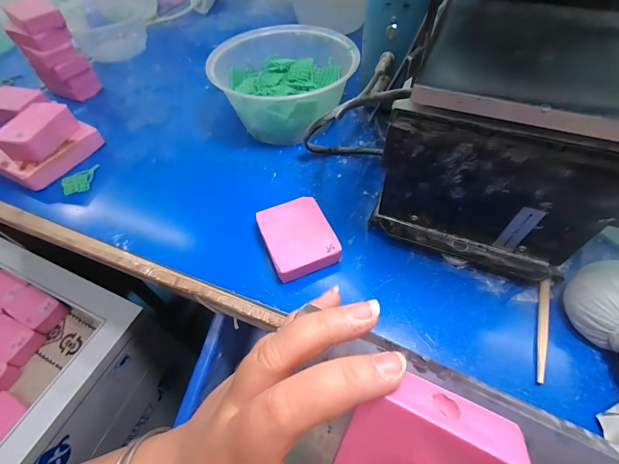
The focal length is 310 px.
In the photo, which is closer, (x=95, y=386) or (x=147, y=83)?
(x=95, y=386)

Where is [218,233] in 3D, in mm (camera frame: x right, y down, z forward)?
(-89, 2, 303)

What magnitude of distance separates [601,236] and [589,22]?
0.178m

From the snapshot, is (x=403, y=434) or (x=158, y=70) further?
(x=158, y=70)

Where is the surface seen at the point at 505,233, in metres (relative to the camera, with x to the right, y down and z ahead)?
(0.154, 0.001, 0.244)

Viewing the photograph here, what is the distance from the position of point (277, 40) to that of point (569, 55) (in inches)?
12.69

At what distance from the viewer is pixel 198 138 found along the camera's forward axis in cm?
39.2

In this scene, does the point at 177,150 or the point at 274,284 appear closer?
the point at 274,284

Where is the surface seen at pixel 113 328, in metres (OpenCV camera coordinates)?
(-0.259, 0.127, 0.412)

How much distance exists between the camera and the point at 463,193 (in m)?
0.230

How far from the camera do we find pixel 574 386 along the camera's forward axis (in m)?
0.209

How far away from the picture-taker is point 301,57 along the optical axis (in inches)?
16.04

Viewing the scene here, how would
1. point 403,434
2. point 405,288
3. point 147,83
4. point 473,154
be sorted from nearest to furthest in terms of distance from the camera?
point 403,434 < point 473,154 < point 405,288 < point 147,83

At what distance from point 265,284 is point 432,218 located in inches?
6.01

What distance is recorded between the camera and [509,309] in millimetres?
245

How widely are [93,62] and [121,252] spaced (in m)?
0.422

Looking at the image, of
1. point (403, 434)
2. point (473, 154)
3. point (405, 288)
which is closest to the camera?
point (403, 434)

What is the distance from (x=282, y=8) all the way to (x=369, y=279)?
2.002 feet

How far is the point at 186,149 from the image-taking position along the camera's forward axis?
1.260 ft

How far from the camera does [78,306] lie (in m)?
0.456

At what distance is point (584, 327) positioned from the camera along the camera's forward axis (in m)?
0.216

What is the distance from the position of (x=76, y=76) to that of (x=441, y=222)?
0.510 metres

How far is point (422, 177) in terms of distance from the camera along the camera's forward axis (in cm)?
23.3
